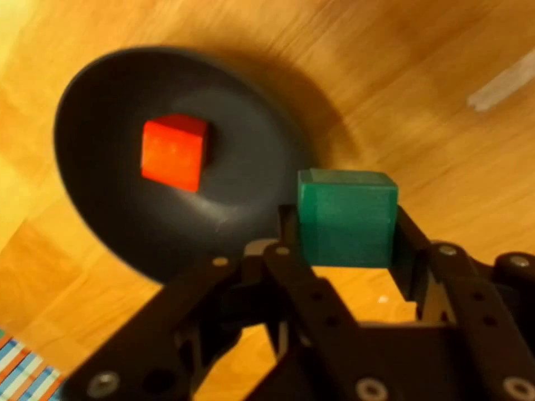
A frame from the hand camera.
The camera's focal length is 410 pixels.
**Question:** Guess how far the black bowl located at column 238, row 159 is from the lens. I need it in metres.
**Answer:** 0.306

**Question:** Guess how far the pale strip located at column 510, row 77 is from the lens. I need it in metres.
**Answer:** 0.228

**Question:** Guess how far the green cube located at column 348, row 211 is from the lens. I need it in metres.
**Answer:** 0.151

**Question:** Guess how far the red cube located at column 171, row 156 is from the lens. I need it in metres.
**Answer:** 0.290

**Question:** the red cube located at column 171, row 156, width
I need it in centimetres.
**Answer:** 4.6

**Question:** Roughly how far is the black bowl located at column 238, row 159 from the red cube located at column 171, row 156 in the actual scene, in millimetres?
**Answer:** 49

